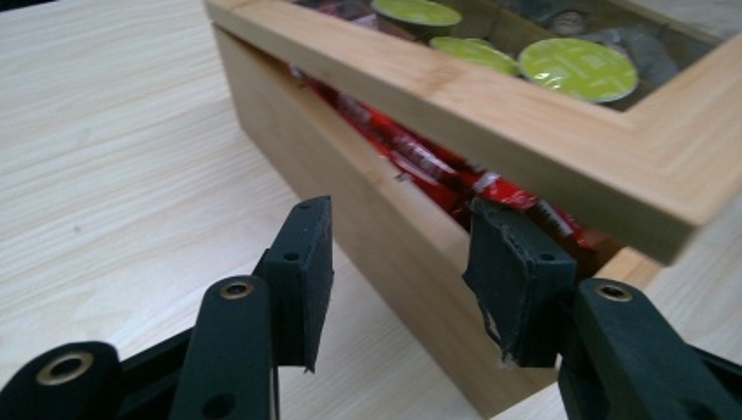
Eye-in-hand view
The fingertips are 0.09 metres off the table.
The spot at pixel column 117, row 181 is 0.00 metres above the table.
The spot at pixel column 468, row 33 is 0.06 metres above the table.
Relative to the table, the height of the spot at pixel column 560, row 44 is 0.08 metres.
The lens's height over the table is 0.18 metres.
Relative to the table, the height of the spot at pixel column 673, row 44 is 0.07 metres.
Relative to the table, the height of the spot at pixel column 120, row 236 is 0.00 metres.
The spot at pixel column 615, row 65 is 0.08 metres above the table.
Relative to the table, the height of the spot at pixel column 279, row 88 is 0.07 metres.
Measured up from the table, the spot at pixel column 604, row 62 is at 0.08 metres.
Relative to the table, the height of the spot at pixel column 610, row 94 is 0.08 metres.
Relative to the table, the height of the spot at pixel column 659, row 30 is 0.07 metres.
